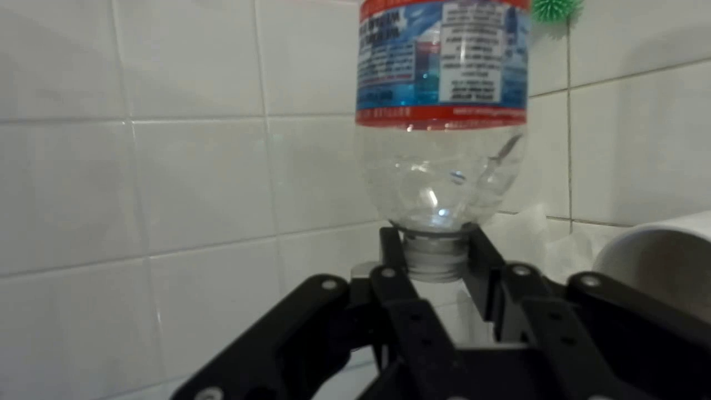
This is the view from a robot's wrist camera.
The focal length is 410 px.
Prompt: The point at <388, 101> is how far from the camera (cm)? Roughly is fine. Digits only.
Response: 14

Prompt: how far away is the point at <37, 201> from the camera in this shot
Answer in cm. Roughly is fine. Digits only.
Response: 30

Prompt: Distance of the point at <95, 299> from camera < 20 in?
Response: Yes.

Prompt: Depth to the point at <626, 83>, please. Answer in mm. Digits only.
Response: 294

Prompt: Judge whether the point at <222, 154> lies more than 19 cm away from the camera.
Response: Yes.

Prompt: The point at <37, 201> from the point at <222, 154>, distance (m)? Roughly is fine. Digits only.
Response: 0.14

